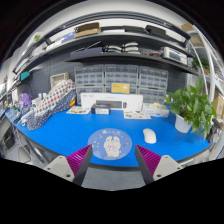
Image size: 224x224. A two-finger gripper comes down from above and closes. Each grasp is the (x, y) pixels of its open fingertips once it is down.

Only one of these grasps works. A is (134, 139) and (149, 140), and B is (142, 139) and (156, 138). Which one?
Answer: B

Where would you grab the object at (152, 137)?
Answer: [[141, 136], [156, 136]]

